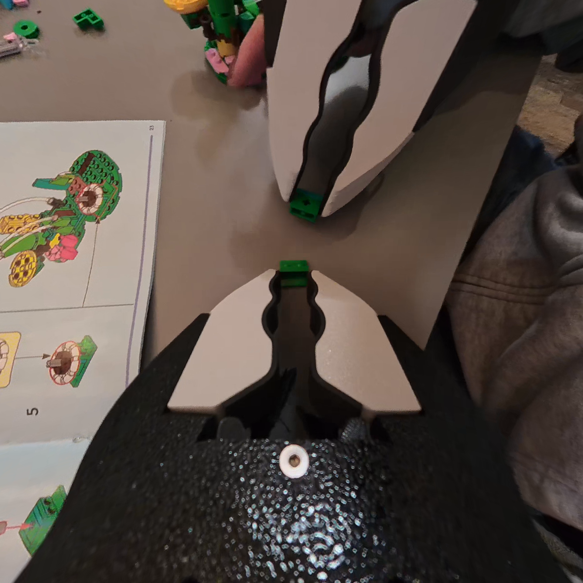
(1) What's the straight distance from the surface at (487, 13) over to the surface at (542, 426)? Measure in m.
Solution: Around 0.196 m.
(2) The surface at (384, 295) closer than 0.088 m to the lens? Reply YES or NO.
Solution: NO.
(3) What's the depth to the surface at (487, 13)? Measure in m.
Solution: Around 0.088 m.
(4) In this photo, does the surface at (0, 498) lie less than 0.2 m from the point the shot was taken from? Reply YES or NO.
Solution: YES.
